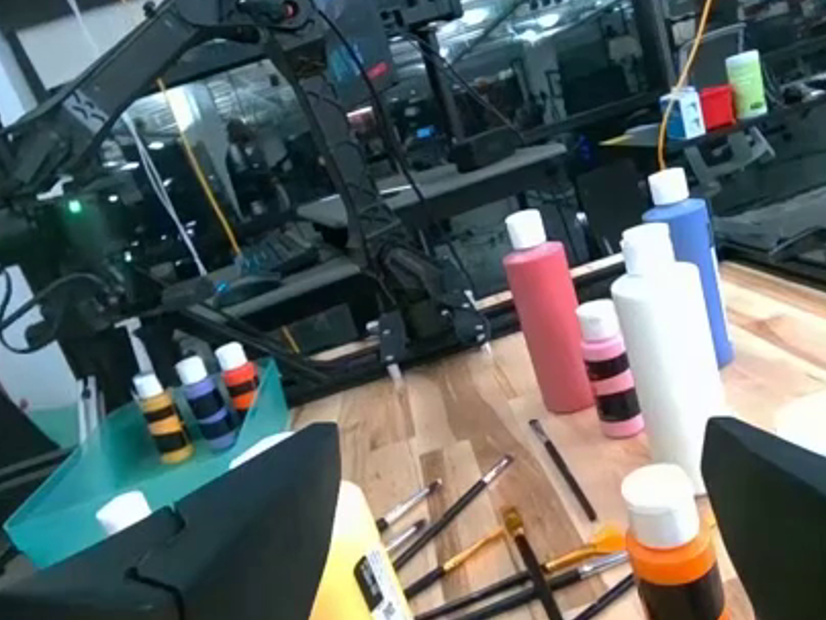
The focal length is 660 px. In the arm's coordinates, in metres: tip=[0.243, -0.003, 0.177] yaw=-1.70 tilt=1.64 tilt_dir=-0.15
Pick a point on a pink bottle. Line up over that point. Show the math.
Pink bottle: at (536, 271)
Going straight down, the gripper lands: below the image
Error right in the image ≈ 0.019 m
Error up in the image ≈ 0.405 m
Image right, in the arm's axes = (cos(yaw), sin(yaw)) = (cos(-1.70), sin(-1.70)) = (-0.129, -0.992)
Image up, in the arm's axes = (-sin(yaw), cos(yaw)) = (0.992, -0.129)
Move = error right × image right + error up × image up = 0.019 × (-0.129, -0.992) + 0.405 × (0.992, -0.129) = (0.399, -0.071) m
Target = tip + move = (0.243, -0.003) + (0.399, -0.071) = (0.642, -0.074) m
Length of the move = √(0.399² + (-0.071)²) = 0.405 m
Lined up already (within 0.02 m)? 0.405 ≥ 0.02, so no
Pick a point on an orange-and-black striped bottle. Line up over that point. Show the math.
Orange-and-black striped bottle: at (669, 537)
Going straight down, the gripper lands: below the image
Error right in the image ≈ 0.030 m
Error up in the image ≈ 0.116 m
Image right, in the arm's axes = (cos(yaw), sin(yaw)) = (cos(-1.70), sin(-1.70)) = (-0.129, -0.992)
Image up, in the arm's axes = (-sin(yaw), cos(yaw)) = (0.992, -0.129)
Move = error right × image right + error up × image up = 0.030 × (-0.129, -0.992) + 0.116 × (0.992, -0.129) = (0.111, -0.045) m
Target = tip + move = (0.243, -0.003) + (0.111, -0.045) = (0.354, -0.048) m
Length of the move = √(0.111² + (-0.045)²) = 0.120 m
Lined up already (within 0.02 m)? 0.120 ≥ 0.02, so no
